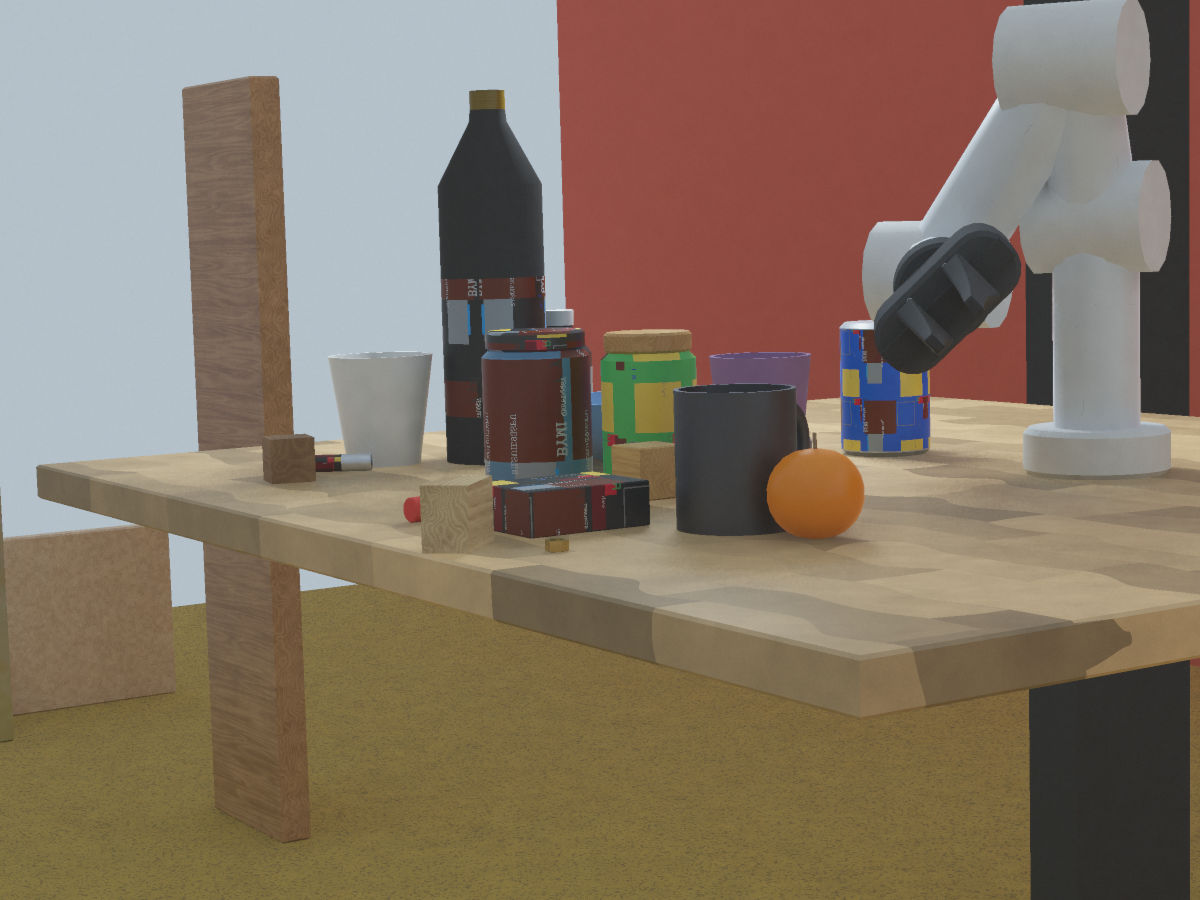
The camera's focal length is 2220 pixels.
What's the extra depth of the surface at (22, 782) beyond the block at (456, 514)? Answer in m. Leave out the unit.
3.0
I'd like the distance from the camera to the cup at (382, 404). Answer in m. Leave out the unit.
1.8
what's the real distance the box at (569, 504) to the cup at (382, 404)
Answer in m. Leave out the unit.
0.5
Distance from the surface at (998, 688) to the block at (456, 514)? Answer in m. Leave out the unit.
0.4
The box at (569, 504) — depth? Answer in m. Leave out the unit.
1.4
Need depth of the surface at (607, 856) from the camera. Answer in m. Leave out the unit.
3.7
Which object, the surface at (267, 509) or the surface at (1088, 563), has more distance to the camera?
surface at (267, 509)
